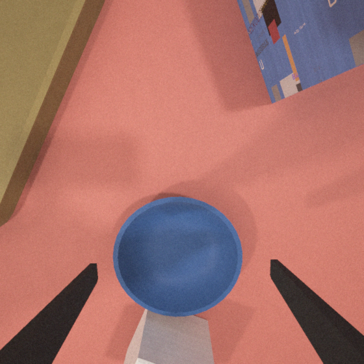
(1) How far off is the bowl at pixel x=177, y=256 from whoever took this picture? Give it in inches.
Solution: about 5.9 in
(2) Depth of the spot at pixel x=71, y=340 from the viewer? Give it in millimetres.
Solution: about 165 mm
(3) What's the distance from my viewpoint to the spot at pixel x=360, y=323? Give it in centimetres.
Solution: about 16.3 cm
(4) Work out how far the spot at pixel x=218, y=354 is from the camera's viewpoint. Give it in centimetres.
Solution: about 16.7 cm
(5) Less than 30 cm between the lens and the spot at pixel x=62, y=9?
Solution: yes
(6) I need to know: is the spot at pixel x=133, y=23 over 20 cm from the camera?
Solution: no
